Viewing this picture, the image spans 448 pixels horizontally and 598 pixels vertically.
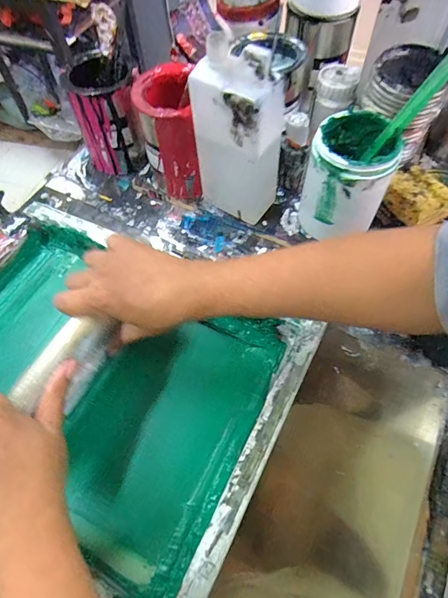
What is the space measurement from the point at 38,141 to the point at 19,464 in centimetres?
212.4

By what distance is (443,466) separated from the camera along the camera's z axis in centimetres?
39.6

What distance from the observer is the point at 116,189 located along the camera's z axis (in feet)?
2.013

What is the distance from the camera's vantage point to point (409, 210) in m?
0.499

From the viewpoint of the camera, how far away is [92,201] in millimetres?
602

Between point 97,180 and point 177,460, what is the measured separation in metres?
0.461

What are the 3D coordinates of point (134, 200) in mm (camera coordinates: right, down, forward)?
(-144, -158, 599)

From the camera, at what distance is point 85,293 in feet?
1.140

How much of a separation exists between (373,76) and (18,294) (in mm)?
570

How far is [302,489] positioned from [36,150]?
6.933 feet

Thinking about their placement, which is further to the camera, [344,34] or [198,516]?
[344,34]

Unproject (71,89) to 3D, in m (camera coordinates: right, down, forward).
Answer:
(-0.210, -0.287, 0.511)

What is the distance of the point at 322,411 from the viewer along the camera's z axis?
70.1cm

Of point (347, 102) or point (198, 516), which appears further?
point (347, 102)

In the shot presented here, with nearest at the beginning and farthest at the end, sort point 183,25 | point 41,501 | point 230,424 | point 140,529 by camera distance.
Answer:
point 41,501
point 140,529
point 230,424
point 183,25

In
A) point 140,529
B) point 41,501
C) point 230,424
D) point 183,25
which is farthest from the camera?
point 183,25

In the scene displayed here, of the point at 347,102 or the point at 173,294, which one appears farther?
the point at 347,102

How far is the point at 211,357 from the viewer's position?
454mm

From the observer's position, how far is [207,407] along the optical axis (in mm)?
429

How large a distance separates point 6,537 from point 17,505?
20mm

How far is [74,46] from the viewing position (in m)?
1.365

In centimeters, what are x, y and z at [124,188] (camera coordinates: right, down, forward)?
(-16.5, -18.1, 61.3)

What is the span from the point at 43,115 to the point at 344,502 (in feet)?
6.020
